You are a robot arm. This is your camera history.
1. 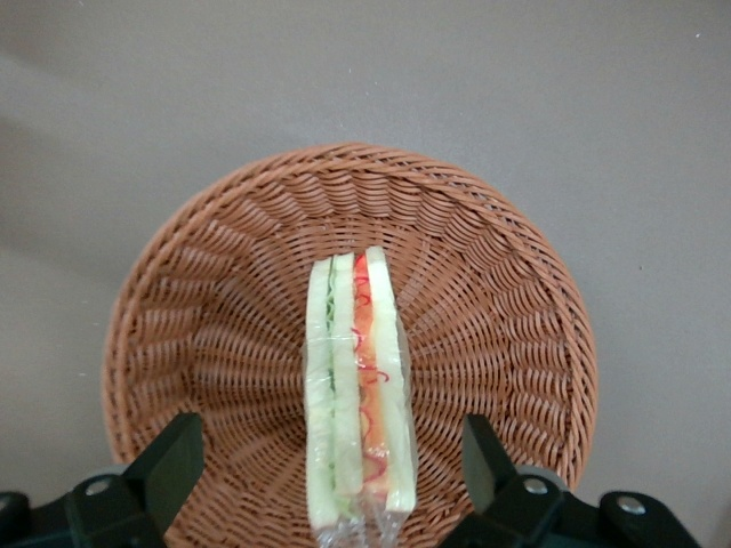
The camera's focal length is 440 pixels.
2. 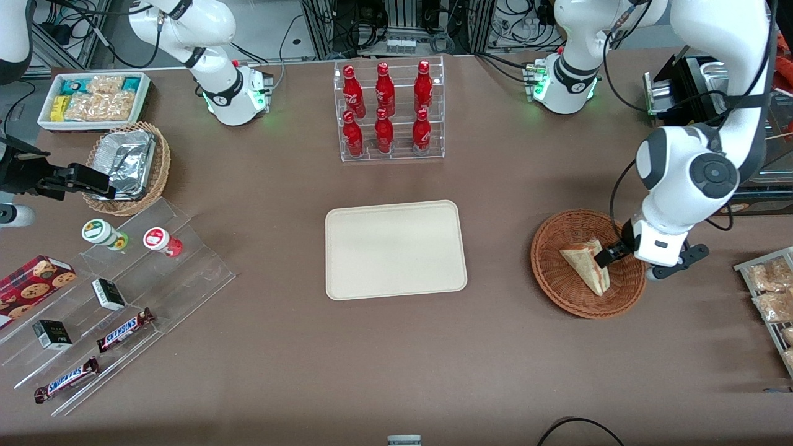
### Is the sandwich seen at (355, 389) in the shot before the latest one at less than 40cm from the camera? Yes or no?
Yes

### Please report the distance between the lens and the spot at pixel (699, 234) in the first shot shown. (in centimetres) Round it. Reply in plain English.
31cm, roughly.

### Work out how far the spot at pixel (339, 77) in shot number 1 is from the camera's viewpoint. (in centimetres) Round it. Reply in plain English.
It's roughly 30cm from the lens.

